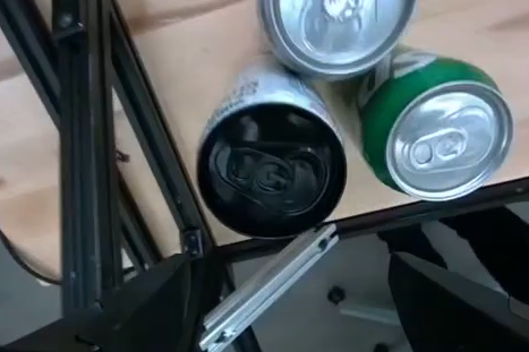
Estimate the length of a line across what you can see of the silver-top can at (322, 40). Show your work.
Actual span: about 5.1 cm
Edge pixels: (270, 40), (398, 40)
Span in the image = 398 - 270 = 128 px
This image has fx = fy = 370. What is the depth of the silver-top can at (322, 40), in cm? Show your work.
Distance = focal length * actual span / span in the image = 370 * 5.1 / 128 = 14.7 cm
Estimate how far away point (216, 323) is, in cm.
26.6
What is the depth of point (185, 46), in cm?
26.5
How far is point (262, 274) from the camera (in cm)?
28.7
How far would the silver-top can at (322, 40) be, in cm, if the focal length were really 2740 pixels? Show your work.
Distance = focal length * actual span / span in the image = 2740 * 5.1 / 128 = 109.2 cm
